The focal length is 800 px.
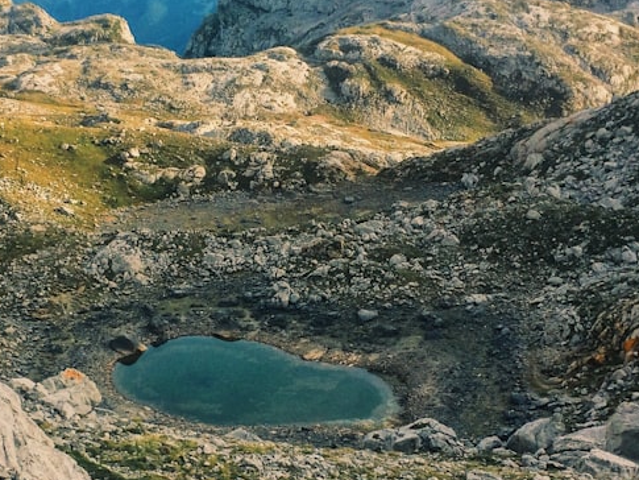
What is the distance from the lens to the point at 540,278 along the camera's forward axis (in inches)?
2230

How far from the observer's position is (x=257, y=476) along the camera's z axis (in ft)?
89.0

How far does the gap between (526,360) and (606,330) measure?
4.61 metres

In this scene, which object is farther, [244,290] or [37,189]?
[37,189]

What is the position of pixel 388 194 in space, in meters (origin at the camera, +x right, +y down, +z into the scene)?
(6.49, -4.45, 80.72)

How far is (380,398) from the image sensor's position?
4566 cm

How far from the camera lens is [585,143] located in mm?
72681

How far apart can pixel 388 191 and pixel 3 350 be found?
44.6 metres

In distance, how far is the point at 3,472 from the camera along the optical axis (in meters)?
23.4

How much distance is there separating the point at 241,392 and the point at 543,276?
76.2ft

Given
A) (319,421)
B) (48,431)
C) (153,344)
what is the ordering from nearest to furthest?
(48,431) < (319,421) < (153,344)

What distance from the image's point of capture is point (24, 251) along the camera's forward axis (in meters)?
59.8

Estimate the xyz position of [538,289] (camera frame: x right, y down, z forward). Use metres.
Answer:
(14.26, 3.33, 55.53)

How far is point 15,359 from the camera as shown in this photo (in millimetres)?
47134

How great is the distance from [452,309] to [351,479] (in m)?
27.2

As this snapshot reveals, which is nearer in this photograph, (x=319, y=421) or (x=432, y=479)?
(x=432, y=479)

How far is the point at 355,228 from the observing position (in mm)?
64595

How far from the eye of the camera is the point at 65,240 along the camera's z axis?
6239cm

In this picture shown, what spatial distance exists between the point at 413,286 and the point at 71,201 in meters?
37.3

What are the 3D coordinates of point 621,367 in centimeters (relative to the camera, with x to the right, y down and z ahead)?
(1453, 627, 4140)

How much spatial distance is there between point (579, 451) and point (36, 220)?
51342mm

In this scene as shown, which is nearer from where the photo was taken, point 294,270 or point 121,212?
point 294,270

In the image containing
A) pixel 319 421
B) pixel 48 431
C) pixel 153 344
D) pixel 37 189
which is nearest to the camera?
pixel 48 431
